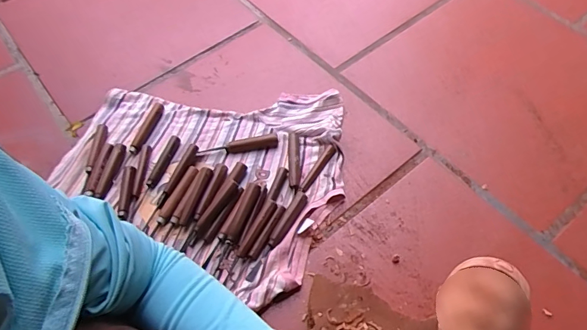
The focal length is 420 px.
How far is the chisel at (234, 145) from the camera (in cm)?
80.4
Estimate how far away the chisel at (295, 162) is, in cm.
76.5
